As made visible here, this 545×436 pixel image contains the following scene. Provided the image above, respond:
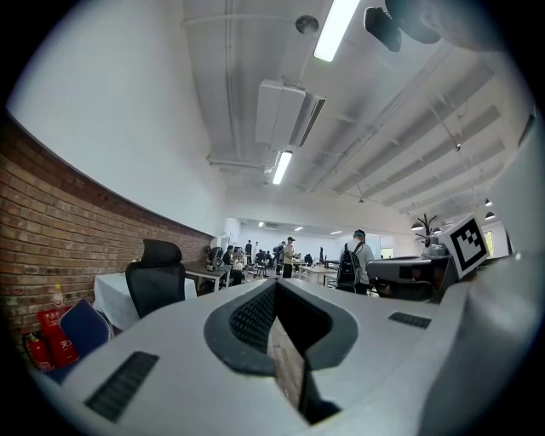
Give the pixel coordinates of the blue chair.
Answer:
(81, 329)

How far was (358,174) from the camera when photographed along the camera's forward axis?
10.678ft

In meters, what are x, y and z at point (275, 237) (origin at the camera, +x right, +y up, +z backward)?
(0.148, -0.906, -5.877)

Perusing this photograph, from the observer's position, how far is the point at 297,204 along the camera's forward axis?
4204mm

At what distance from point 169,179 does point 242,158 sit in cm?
196.3

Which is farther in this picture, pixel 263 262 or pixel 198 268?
pixel 263 262

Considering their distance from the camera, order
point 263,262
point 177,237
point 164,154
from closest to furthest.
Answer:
point 164,154, point 177,237, point 263,262

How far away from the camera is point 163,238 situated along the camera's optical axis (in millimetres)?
1418

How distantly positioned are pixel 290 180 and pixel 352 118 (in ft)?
7.818

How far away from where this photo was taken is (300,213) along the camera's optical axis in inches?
163.87

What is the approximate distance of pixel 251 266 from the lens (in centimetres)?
539.0

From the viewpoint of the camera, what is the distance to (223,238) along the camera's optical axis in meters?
4.084

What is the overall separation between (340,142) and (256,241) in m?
4.814

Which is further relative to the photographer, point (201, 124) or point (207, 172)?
point (207, 172)

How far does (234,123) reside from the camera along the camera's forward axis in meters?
1.808

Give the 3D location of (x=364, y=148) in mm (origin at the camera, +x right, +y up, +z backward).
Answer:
(2083, 1571, -2354)

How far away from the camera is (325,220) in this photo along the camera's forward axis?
14.008 feet

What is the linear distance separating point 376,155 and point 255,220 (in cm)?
374.3
